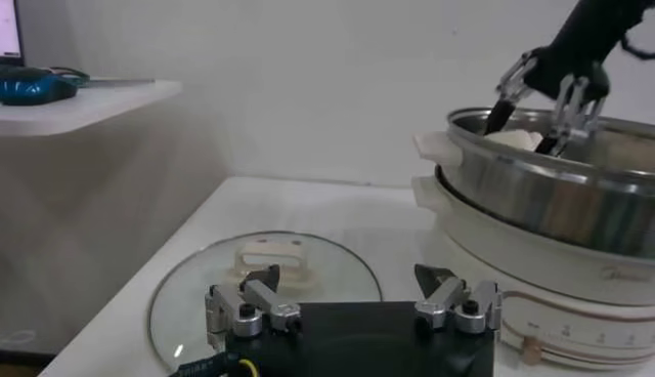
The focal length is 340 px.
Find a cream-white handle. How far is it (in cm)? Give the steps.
Position in the image: (437, 150)
Opposite edges: (417, 149), (460, 149)
Span in pixels = 460 - 417 = 43 px
True span ≈ 4.6 cm
Distance = focal length · true span / span in pixels = 340 · 4.6 / 43 = 36.4 cm
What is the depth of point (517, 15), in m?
0.610
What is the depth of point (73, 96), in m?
0.448
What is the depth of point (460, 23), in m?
0.621
